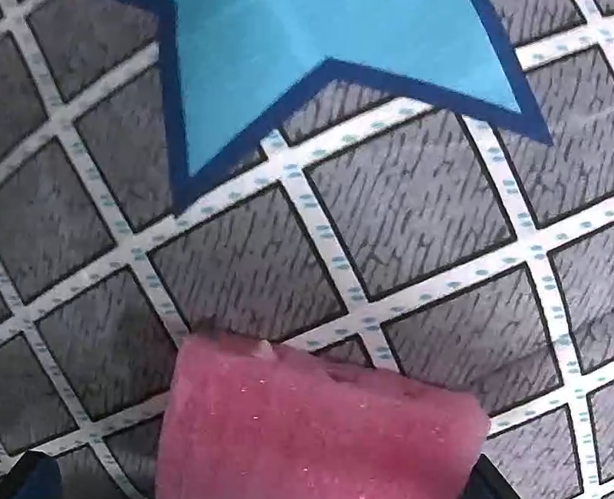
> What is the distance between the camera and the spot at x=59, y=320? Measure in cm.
approximately 10.7 centimeters
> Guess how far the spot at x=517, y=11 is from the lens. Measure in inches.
approximately 3.4 inches
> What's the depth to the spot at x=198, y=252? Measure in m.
approximately 0.101 meters
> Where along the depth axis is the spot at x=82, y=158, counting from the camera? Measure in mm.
approximately 100 millimeters
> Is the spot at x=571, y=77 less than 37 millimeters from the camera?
no
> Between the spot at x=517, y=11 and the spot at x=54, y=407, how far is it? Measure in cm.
approximately 15.2 centimeters
